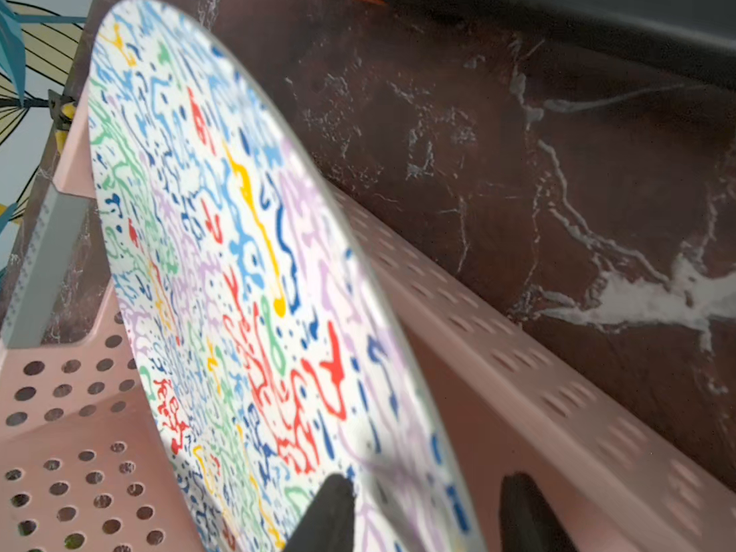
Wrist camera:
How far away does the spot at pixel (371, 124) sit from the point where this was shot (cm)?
21.4
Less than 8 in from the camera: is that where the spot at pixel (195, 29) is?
yes
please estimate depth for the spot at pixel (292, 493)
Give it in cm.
13.6
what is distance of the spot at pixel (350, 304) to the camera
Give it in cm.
8.3
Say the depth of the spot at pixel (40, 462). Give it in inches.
10.1
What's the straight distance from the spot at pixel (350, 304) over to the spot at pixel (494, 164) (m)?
0.113
